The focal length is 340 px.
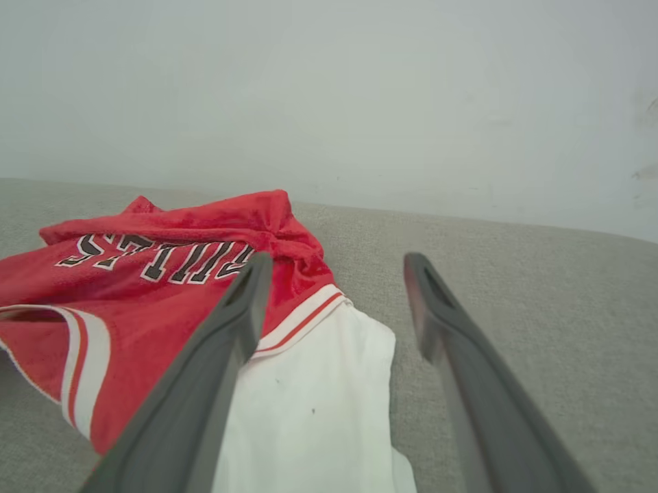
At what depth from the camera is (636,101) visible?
395 millimetres

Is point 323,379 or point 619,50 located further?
point 619,50

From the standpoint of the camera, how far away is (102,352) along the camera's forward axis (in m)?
0.171

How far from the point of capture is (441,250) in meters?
0.310

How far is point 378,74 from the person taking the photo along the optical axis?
1.465ft

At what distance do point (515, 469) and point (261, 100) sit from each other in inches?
20.89

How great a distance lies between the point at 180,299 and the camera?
0.736 feet

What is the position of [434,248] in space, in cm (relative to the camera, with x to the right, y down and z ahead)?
(10.0, 0.1, 31.4)

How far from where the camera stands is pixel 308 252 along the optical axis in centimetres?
25.5

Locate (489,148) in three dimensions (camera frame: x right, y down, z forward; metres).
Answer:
(0.228, -0.139, 0.468)

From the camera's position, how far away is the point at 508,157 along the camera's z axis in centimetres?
46.8

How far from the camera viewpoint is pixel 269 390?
0.605 ft

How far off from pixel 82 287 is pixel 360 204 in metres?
0.412

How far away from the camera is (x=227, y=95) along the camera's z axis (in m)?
0.506

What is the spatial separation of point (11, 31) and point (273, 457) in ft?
2.499

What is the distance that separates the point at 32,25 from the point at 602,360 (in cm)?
83.3

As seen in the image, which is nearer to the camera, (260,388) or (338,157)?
(260,388)

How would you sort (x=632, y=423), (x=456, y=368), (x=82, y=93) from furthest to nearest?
(x=82, y=93), (x=632, y=423), (x=456, y=368)

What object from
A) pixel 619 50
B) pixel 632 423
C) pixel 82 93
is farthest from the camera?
pixel 82 93

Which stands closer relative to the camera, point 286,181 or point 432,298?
point 432,298

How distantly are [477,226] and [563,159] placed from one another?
0.216m

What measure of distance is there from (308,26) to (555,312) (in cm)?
43.4

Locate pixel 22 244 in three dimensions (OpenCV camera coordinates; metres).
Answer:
(-0.294, -0.002, 0.315)
